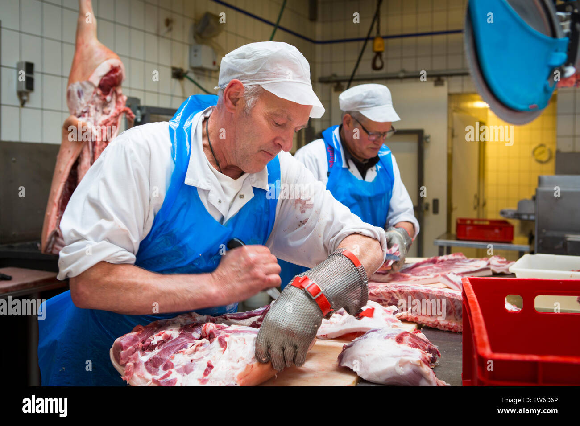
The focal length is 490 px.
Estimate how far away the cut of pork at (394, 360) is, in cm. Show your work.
Opposite edges: (338, 355), (440, 355)
True span ≈ 29.6 cm
Span in pixels = 440 − 338 = 102 px
Depth = focal length × true span ÷ span in pixels = 490 × 29.6 ÷ 102 = 142.2 cm
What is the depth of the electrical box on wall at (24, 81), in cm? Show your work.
Opposite edges: (23, 61), (23, 106)
True span ≈ 33.6 cm
Span in pixels = 106 − 61 = 45 px
Depth = focal length × true span ÷ span in pixels = 490 × 33.6 ÷ 45 = 365.9 cm
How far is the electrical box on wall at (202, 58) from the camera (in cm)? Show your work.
Opposite edges: (189, 57), (217, 57)
True span ≈ 30.5 cm
Span in pixels = 217 − 189 = 28 px
Depth = focal length × true span ÷ span in pixels = 490 × 30.5 ÷ 28 = 533.8 cm
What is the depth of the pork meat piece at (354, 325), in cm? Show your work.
Opposite edges: (316, 336), (401, 322)
True span ≈ 32.1 cm
Span in pixels = √((401 − 316)² + (336 − 322)²) = 86 px
Depth = focal length × true span ÷ span in pixels = 490 × 32.1 ÷ 86 = 182.9 cm
